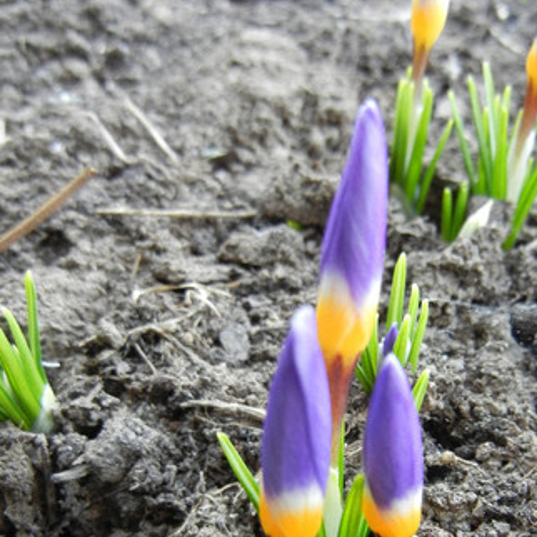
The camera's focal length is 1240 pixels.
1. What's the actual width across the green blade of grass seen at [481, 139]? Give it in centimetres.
0.3
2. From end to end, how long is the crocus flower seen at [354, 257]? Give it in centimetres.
6.2
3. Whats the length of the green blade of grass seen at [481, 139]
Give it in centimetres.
3.2
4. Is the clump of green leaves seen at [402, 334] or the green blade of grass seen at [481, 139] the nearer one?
clump of green leaves
